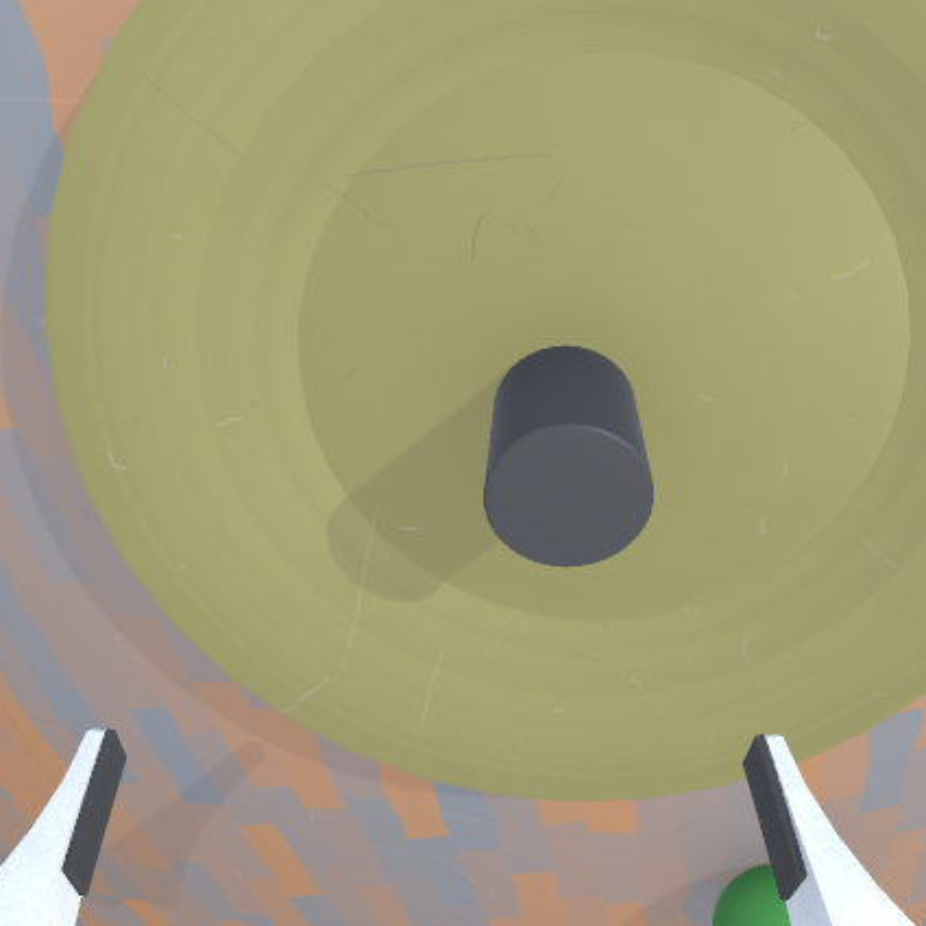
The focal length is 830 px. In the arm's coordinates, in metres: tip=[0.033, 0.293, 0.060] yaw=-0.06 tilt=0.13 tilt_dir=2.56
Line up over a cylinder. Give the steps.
Cylinder: at (567, 460)
Where the gripper would land: (482, 434)
Offset right in the picture ≈ 0.016 m
Offset up in the picture ≈ 0.015 m, after correcting for the viewing angle (in raw pixels, the point is below the landing spot)
Picture right, in the arm's axes = (cos(yaw), sin(yaw)) = (cos(-0.06), sin(-0.06)) = (0.998, -0.060)
Picture up, in the arm's axes = (-sin(yaw), cos(yaw)) = (0.060, 0.998)
Move = offset right × picture right + offset up × picture up = 0.016 × (0.998, -0.060) + 0.015 × (0.060, 0.998) = (0.017, 0.014) m
Target = tip + move = (0.033, 0.293) + (0.017, 0.014) = (0.050, 0.307) m
Length of the move = √(0.017² + 0.014²) = 0.022 m
Lined up before moving (within 0.02 m)? 0.022 ≥ 0.02, so no
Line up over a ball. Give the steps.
Ball: at (752, 900)
Where the gripper would land: (482, 434)
Offset right in the picture ≈ 0.099 m
Offset up in the picture ≈ -0.160 m
Picture right, in the arm's axes = (cos(yaw), sin(yaw)) = (cos(-0.06), sin(-0.06)) = (0.998, -0.060)
Picture up, in the arm's axes = (-sin(yaw), cos(yaw)) = (0.060, 0.998)
Move = offset right × picture right + offset up × picture up = 0.099 × (0.998, -0.060) + (-0.160) × (0.060, 0.998) = (0.089, -0.166) m
Target = tip + move = (0.033, 0.293) + (0.089, -0.166) = (0.122, 0.127) m
Length of the move = √(0.089² + (-0.166)²) = 0.188 m
Lined up before moving (within 0.02 m)? 0.188 ≥ 0.02, so no
